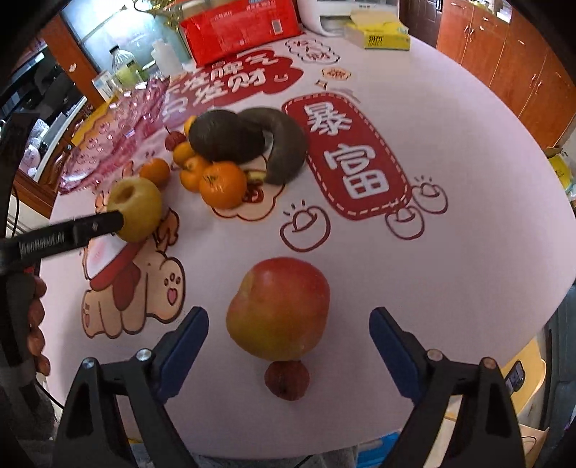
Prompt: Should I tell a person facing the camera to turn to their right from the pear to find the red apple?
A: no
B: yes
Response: A

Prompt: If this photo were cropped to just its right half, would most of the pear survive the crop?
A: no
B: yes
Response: A

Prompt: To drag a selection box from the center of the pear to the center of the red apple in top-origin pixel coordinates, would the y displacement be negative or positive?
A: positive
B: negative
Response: A

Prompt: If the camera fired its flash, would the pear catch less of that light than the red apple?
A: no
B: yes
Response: B

